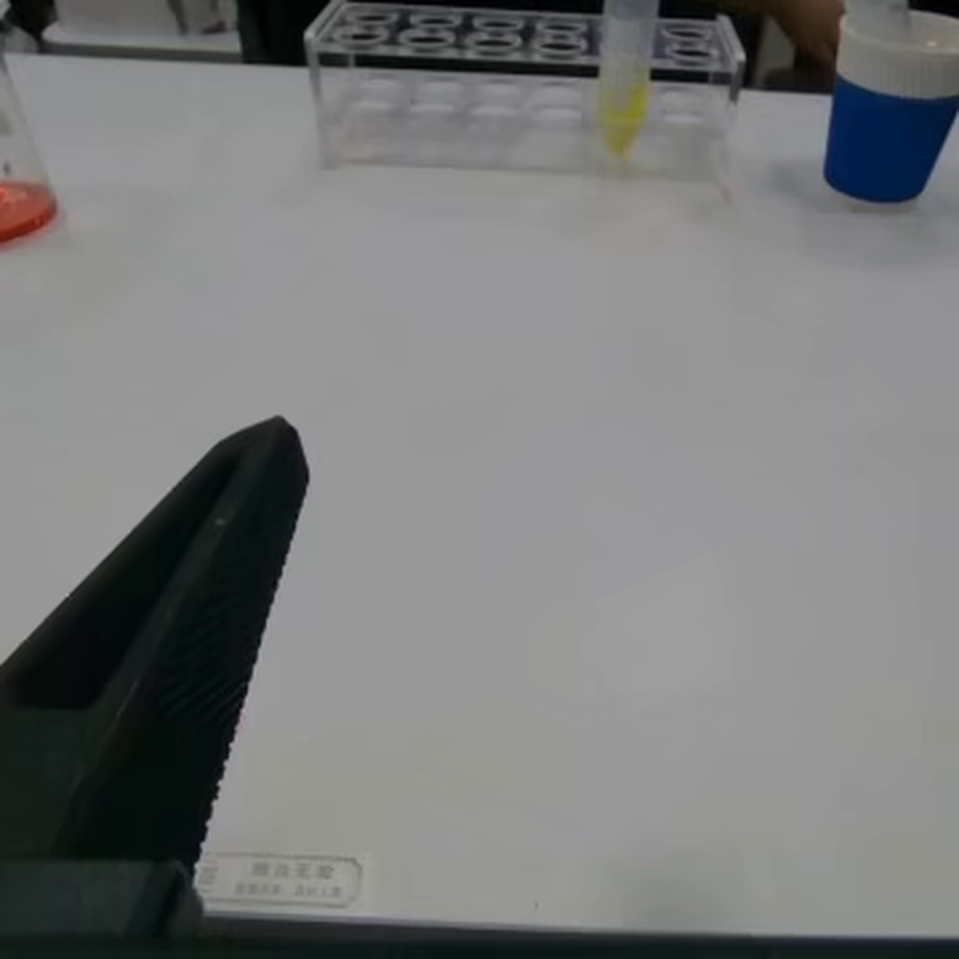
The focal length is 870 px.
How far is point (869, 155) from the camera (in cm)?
47.6
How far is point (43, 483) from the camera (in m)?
0.31
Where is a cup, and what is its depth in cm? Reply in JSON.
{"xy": [904, 67], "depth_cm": 43.7}
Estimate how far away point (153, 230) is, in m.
0.45
